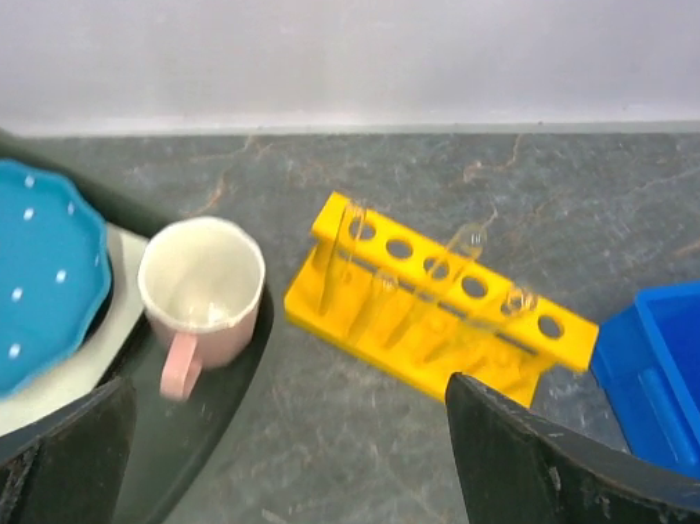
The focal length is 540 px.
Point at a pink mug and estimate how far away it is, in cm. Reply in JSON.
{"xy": [201, 270], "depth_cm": 39.7}
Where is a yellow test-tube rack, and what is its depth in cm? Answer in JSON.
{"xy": [508, 356], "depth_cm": 47.4}
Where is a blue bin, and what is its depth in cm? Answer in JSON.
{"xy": [663, 356], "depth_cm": 41.6}
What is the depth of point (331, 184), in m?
0.543
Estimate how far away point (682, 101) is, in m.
0.647
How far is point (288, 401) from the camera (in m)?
0.447
